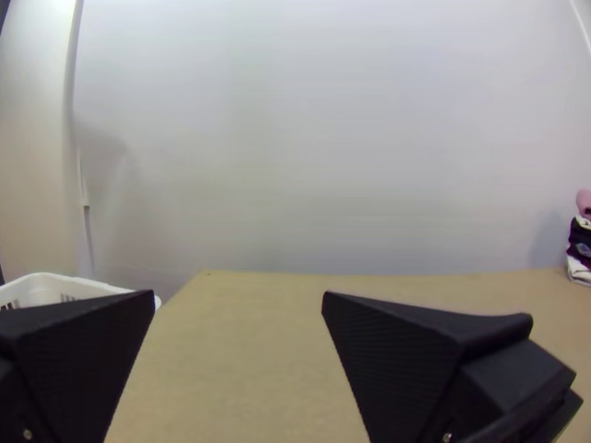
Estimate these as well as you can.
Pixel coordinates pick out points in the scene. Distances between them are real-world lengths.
Please give distance of the spot at (279, 99) from the spot at (132, 174). A rough figure will do. Answer in a sentence.

The straight-line distance between the spot at (279, 99) and the spot at (132, 174) is 399 mm.

Answer this for the image: the spot at (93, 340) closer to the camera than the spot at (132, 174)? Answer yes or no.

Yes

I'd like the distance from the camera to the spot at (13, 241). A rough figure will do. Answer in a sentence.

The camera sees the spot at (13, 241) at a depth of 645 mm.

camera to the spot at (91, 171) distance pls
A rough figure will do. Answer in a sentence.

Looking through the camera, the spot at (91, 171) is about 609 mm away.

What distance is there between the spot at (91, 171) and the spot at (318, 245)? A rough figure will do. Answer in a sentence.

As the crow flies, the spot at (91, 171) to the spot at (318, 245) is 626 mm.

